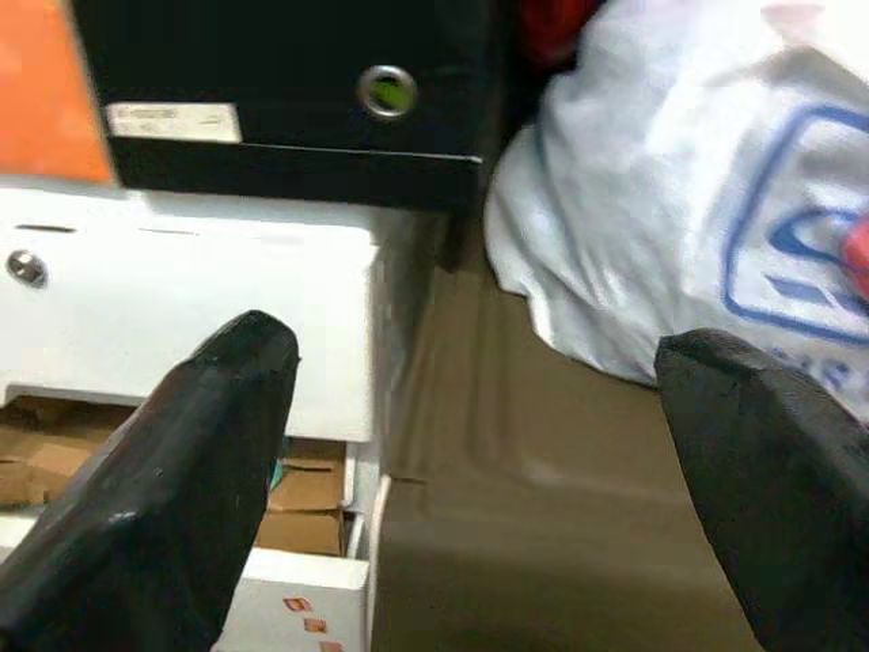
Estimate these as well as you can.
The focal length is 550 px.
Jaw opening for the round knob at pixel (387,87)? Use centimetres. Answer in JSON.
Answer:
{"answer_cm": 2.9}
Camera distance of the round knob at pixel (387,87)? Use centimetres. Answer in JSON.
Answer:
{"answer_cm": 26.6}
